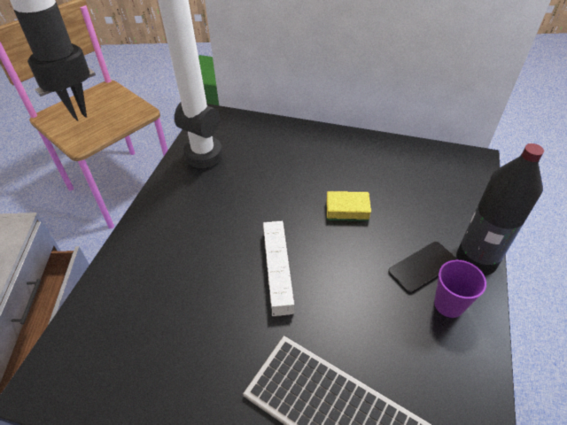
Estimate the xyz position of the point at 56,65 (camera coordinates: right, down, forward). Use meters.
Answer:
(-0.355, -0.230, 0.704)

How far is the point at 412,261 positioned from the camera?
38.27 inches

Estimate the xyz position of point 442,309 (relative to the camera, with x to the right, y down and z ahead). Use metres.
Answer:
(0.311, 0.190, 0.883)

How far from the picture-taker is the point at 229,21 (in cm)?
133.5

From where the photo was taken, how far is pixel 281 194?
1.12m

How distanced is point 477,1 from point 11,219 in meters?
1.43

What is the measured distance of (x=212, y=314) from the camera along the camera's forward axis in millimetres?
901

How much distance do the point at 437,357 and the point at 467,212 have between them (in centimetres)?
38.9

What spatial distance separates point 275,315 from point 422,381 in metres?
0.29

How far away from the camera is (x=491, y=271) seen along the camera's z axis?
0.95m

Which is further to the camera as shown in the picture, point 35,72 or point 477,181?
point 477,181

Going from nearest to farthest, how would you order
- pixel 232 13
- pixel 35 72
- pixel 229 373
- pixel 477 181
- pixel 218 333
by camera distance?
pixel 35 72 → pixel 229 373 → pixel 218 333 → pixel 477 181 → pixel 232 13

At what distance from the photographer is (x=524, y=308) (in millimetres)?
1859

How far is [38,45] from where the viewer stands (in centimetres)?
68.1

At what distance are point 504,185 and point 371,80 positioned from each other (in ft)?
2.19

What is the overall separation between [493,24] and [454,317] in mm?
755

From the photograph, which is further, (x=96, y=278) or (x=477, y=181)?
(x=477, y=181)

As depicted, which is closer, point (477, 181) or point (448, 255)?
point (448, 255)

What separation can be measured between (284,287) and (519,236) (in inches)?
64.53

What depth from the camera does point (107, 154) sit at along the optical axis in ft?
8.30

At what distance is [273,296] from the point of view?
2.897 ft

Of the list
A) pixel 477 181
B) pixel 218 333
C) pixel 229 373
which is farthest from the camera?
pixel 477 181

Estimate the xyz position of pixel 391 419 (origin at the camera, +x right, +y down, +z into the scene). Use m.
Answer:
(0.179, 0.343, 0.749)
